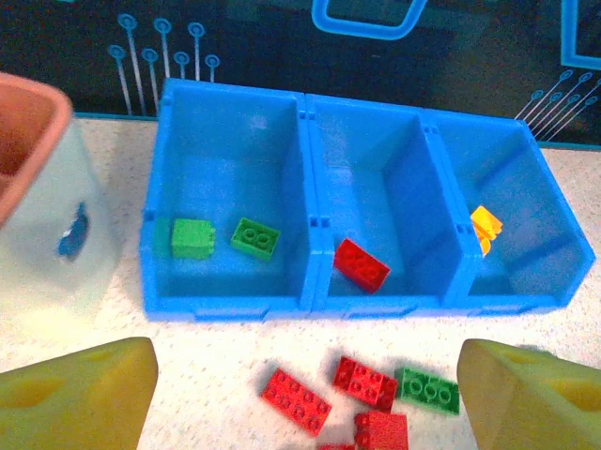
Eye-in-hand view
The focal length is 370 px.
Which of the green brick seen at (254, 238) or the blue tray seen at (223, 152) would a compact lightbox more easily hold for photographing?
the green brick
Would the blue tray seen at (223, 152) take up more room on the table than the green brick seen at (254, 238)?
yes
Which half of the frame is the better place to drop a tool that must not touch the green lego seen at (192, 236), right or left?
right
